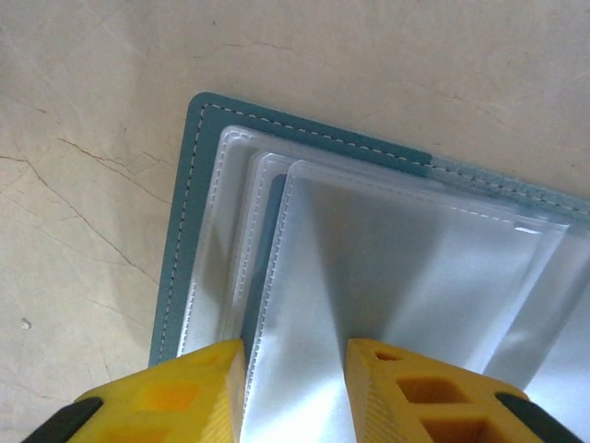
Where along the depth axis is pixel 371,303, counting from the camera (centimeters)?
9.0

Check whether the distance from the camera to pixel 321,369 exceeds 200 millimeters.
No

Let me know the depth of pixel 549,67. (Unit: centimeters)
7.5

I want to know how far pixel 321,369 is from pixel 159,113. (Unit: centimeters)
8.2

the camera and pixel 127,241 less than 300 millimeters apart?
Yes

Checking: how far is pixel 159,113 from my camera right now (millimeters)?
97

